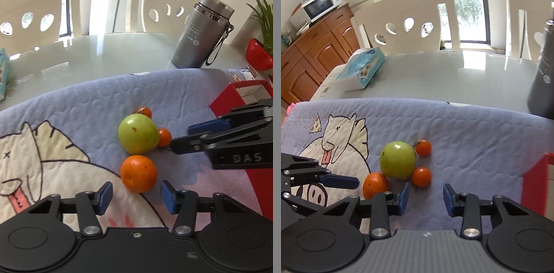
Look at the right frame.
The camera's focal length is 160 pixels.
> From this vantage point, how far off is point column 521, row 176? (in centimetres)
From the lens, point column 521, row 176 is about 15.2 centimetres away.
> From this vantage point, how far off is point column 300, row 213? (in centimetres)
From the lens, point column 300, row 213 is about 9.6 centimetres away.
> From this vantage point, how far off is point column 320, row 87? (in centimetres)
From the lens, point column 320, row 87 is about 49.6 centimetres away.
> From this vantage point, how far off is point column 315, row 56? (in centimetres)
From the lens, point column 315, row 56 is about 99.4 centimetres away.
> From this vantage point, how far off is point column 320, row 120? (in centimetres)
From the lens, point column 320, row 120 is about 32.1 centimetres away.
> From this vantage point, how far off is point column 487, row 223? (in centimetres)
From the lens, point column 487, row 223 is about 13.9 centimetres away.
